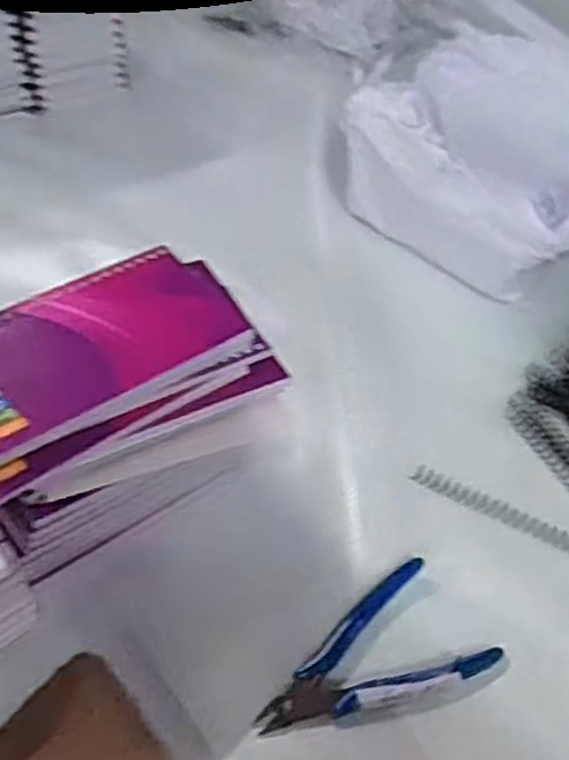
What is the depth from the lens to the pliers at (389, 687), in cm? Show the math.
Edge pixels: (253, 722), (423, 566)
Real size across the view: about 11.8 cm
Size in the image = sqrt((423 - 253)^2 + (722 - 566)^2) = 231 px
Focal length: about 820 px
Distance = focal length * real size / size in the image = 820 * 11.8 / 231 = 41.9 cm
